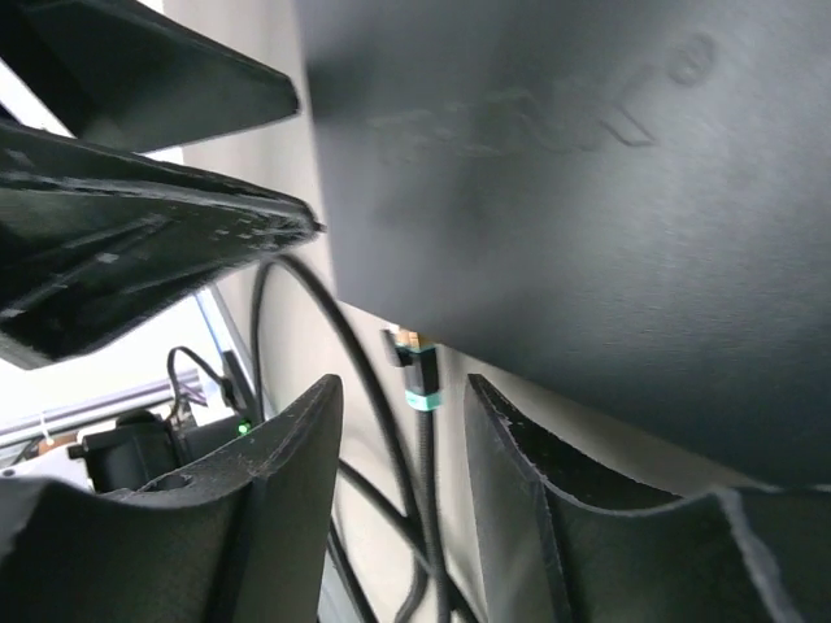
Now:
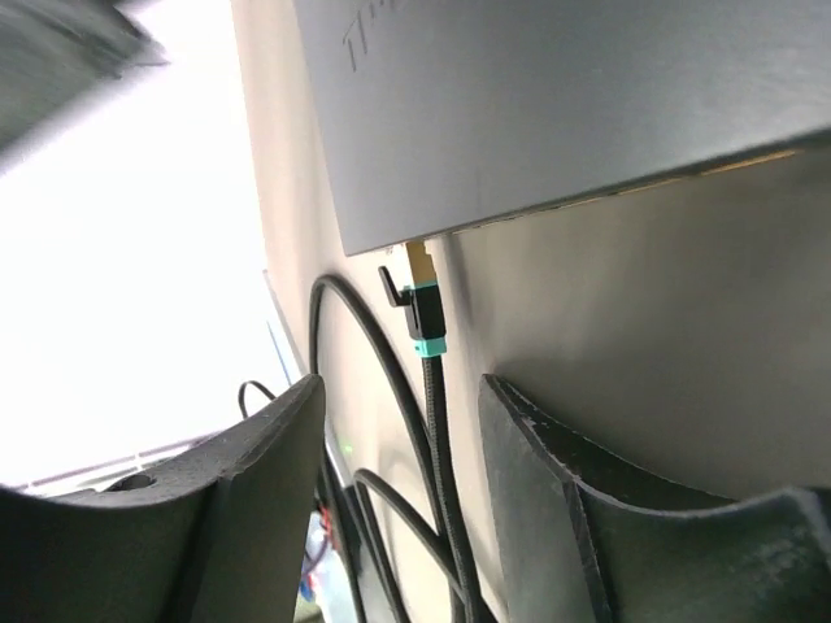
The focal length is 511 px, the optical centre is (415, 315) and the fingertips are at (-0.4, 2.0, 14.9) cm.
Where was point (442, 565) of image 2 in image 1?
[411, 542]
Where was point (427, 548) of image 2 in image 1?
[392, 525]
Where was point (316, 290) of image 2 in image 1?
[264, 265]
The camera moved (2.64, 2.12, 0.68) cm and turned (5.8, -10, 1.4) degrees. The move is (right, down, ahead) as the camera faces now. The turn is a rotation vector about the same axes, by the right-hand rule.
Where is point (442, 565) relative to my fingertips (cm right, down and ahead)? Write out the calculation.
Same point in image 1: (411, 542)
Lens distortion: small
With the camera's turn undone = (411, 542) rotated by (-5.8, 10, -1.4) degrees = (510, 610)
Disparity in x = 510 - 442 = 68 px
Pixels from centre = 510 - 415 = 95 px
Depth = (focal length · move right - pixels from centre · move ahead) / disparity = (511 · 2.64 - 95 · 0.68) / 68 = (1349.04 - 64.6) / 68 = 1284.44 / 68 = 18.9 cm
Right of the camera = (x - centre x) · depth / focal length = (442 - 415) · 18.9 / 511 = 1.0 cm
Down from the camera = (y - centre y) · depth / focal length = (565 - 315) · 18.9 / 511 = 9.2 cm
From the fingertips = (right, down, depth) - fingertips = (1.0, 9.2, 18.9) - (-0.4, 2.0, 14.9) = (1.4, 7.2, 4.0) cm
Is that point where the fingertips would close? no
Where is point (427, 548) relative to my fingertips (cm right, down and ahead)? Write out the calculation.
Same point in image 1: (392, 525)
Lens distortion: small
With the camera's turn undone = (392, 525) rotated by (-5.8, 10, -1.4) degrees = (489, 590)
Disparity in x = 489 - 427 = 62 px
Pixels from centre = 489 - 415 = 74 px
Depth = (focal length · move right - pixels from centre · move ahead) / disparity = (511 · 2.64 - 74 · 0.68) / 62 = (1349.04 - 50.32) / 62 = 1298.72 / 62 = 20.9 cm
Right of the camera = (x - centre x) · depth / focal length = (427 - 415) · 20.9 / 511 = 0.5 cm
Down from the camera = (y - centre y) · depth / focal length = (548 - 315) · 20.9 / 511 = 9.5 cm
From the fingertips = (right, down, depth) - fingertips = (0.5, 9.5, 20.9) - (-0.4, 2.0, 14.9) = (0.9, 7.5, 6.0) cm
Is that point where the fingertips would close? no
